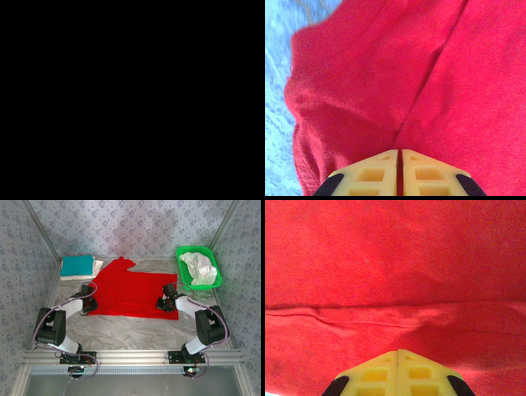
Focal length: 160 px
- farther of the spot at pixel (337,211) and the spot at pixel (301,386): the spot at pixel (301,386)
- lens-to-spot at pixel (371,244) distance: 0.109 m
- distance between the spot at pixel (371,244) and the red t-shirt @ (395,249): 0.018 m
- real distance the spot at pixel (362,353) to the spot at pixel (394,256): 0.079 m
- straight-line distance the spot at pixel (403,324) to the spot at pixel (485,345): 0.052 m
